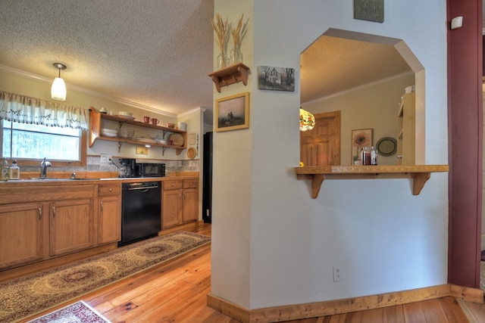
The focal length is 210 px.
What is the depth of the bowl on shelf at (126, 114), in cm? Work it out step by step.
Opposite edges: (118, 113), (133, 114)
Real size: about 23.3 cm
Size in pixels = sqrt((133 - 118)^2 + (114 - 113)^2) = 15 px
Distance from the camera = focal length * real size / size in pixels = 210 * 23.3 / 15 = 326.2 cm
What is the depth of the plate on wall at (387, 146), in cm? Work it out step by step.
Opposite edges: (375, 146), (397, 146)
Real size: about 30.4 cm
Size in pixels = 397 - 375 = 22 px
Distance from the camera = focal length * real size / size in pixels = 210 * 30.4 / 22 = 290.2 cm
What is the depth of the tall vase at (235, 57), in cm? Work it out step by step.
Opposite edges: (234, 48), (234, 64)
Real size: about 10.9 cm
Size in pixels = 64 - 48 = 16 px
Distance from the camera = focal length * real size / size in pixels = 210 * 10.9 / 16 = 143.1 cm
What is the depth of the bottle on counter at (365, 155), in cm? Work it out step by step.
Opposite edges: (366, 146), (366, 165)
Real size: about 14.8 cm
Size in pixels = 165 - 146 = 19 px
Distance from the camera = focal length * real size / size in pixels = 210 * 14.8 / 19 = 163.6 cm
